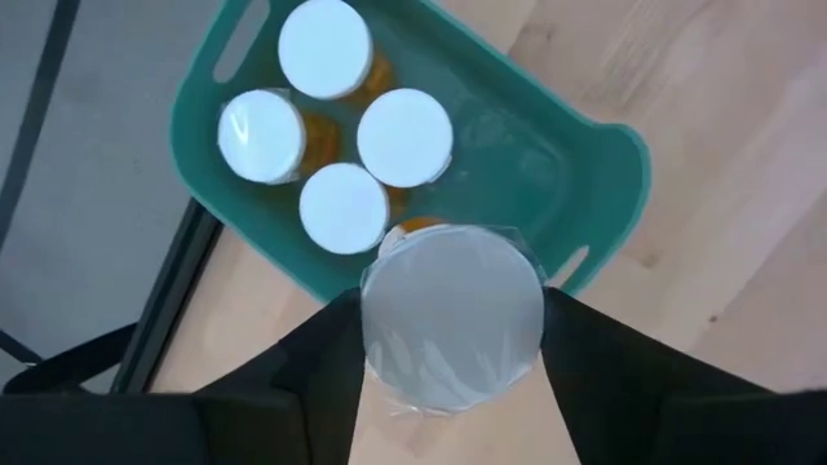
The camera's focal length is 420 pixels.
Move the end effector until it points at the teal bin at (547,175) — how far in each direction, sideways and vertical? -> That's 3 inches right and 0 inches up.
Left or right: where is the matt white cap at (343,200) relative to the jaws? -> The answer is left.
Give the depth of the teal bin at (547,175) relative to the camera. -> Its depth is about 10 inches.
I need the approach-axis distance from the fingertips to the matt white cap at (343,200). -> Around 4 inches to go.
